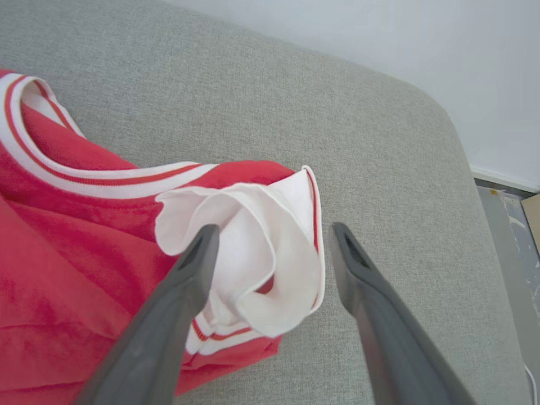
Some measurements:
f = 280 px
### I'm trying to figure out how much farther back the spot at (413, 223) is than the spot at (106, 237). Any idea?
4.5 inches.

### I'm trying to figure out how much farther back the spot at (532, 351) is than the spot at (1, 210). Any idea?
22.3 inches.

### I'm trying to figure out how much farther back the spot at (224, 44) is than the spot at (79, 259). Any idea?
5.7 inches.

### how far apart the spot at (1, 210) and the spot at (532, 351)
43.8 inches.

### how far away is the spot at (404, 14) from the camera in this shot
16.5 inches.

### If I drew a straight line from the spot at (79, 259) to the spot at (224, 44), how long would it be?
9.1 inches.

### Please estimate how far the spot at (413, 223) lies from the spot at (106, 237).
9.5 inches.

